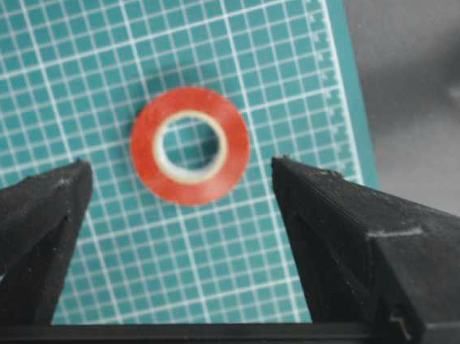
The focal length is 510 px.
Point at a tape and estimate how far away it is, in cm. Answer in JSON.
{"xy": [182, 186], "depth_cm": 27.1}
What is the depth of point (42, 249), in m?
0.133
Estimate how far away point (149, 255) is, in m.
0.301
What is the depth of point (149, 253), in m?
0.301
